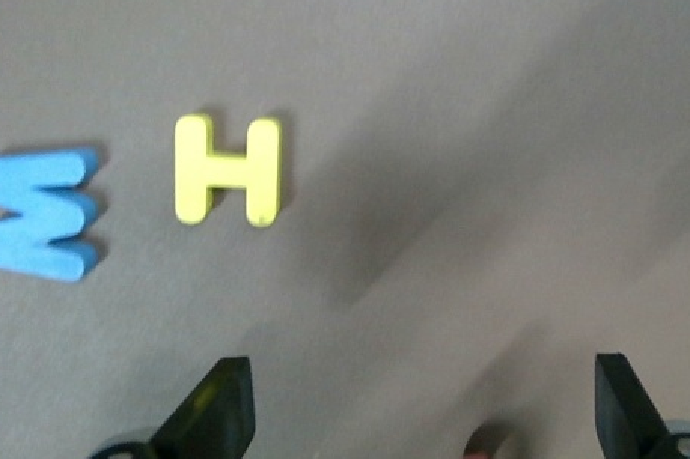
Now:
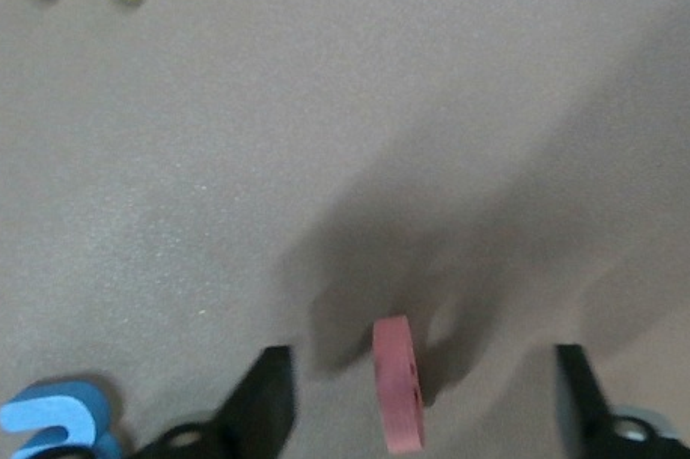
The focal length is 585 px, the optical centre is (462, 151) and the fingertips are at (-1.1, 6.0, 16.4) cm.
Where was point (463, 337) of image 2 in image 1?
[523, 458]
